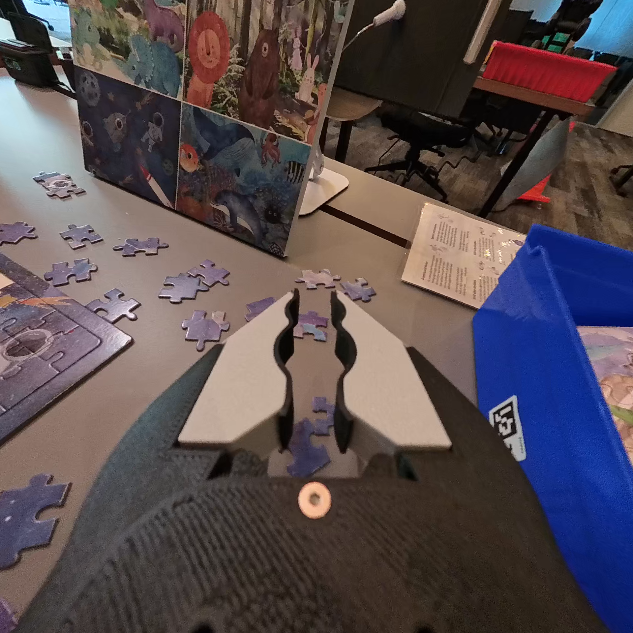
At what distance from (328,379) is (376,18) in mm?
286

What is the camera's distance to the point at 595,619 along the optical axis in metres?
0.041

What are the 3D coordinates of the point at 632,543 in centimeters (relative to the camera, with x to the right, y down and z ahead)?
(10.2, 7.3, 8.6)

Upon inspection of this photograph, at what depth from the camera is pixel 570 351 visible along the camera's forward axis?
0.133m

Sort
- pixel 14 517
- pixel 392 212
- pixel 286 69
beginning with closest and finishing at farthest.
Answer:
pixel 14 517 → pixel 286 69 → pixel 392 212

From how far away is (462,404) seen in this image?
7.3 cm

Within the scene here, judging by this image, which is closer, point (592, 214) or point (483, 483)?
point (483, 483)

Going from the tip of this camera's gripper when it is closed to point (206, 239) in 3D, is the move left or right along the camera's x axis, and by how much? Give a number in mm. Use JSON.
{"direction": "left", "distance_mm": 125}

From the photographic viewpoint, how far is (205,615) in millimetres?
38

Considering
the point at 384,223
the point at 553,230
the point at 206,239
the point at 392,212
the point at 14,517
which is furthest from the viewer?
the point at 392,212

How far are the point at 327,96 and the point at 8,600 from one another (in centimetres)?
36.7

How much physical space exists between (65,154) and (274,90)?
1.136 ft

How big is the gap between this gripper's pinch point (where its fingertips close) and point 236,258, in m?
0.168

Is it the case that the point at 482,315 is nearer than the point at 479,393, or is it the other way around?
the point at 479,393

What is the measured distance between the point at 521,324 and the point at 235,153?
11.71 inches

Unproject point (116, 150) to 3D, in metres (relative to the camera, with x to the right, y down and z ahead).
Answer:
(-0.242, -0.201, 0.321)

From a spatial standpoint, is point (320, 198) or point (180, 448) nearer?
point (180, 448)

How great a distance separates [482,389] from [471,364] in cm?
3.2

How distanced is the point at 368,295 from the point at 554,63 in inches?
56.43

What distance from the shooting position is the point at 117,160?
326mm

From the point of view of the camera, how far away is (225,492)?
0.167 feet

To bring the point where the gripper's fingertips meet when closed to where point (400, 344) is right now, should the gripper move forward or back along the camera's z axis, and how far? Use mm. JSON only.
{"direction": "back", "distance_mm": 58}

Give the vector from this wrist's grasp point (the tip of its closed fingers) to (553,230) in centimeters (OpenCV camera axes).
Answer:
(18.5, -5.3, 5.5)

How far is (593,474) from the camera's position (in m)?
0.105

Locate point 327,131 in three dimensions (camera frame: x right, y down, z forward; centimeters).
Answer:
(12.1, -196.7, 282.2)

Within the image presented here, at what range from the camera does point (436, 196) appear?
83.32 inches

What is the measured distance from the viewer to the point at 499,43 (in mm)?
1021
